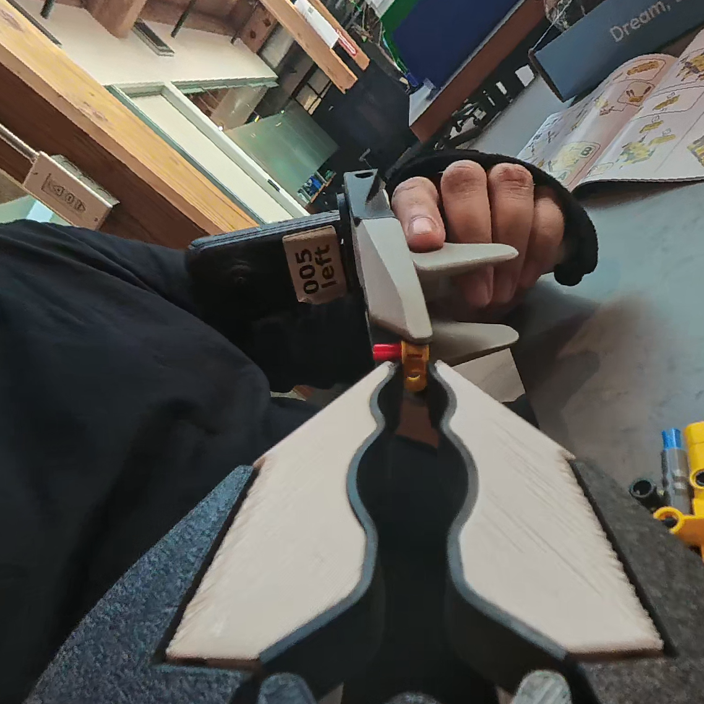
Along the viewing direction, how far away is point (528, 618)? Reply in plain English.
Answer:
Estimated at 6 cm.
What distance is there between point (647, 671) and point (215, 151)? Reply in plain English.
Answer:
roughly 561 cm
Estimate depth: point (628, 18). Reply in plain English.
Answer:
Somewhere near 41 cm.
What's the depth to point (215, 151)? Reply in plain English.
Answer:
520 cm, roughly.
